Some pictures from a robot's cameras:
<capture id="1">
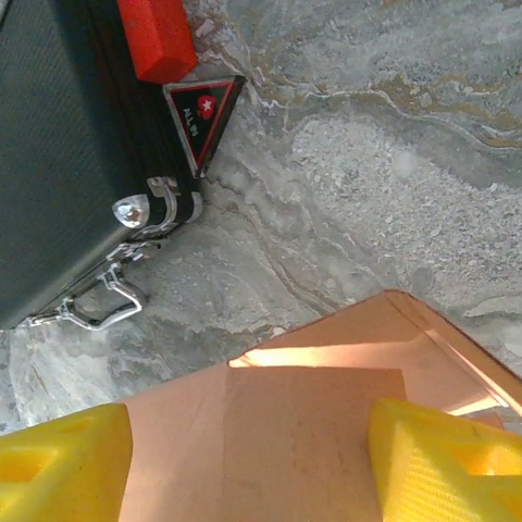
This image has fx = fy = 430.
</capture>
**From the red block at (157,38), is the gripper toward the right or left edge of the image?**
right

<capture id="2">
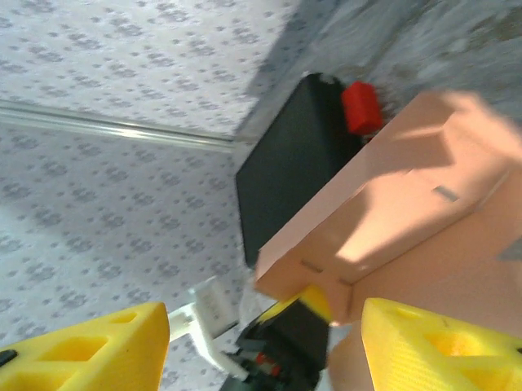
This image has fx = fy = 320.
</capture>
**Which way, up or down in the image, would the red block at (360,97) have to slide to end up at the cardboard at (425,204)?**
down

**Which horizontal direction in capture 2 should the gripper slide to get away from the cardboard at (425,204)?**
left

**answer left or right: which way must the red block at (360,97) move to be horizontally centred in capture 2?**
left

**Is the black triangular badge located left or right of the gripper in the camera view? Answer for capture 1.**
left

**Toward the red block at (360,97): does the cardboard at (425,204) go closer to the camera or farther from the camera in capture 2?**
farther

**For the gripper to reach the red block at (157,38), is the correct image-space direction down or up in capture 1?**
up

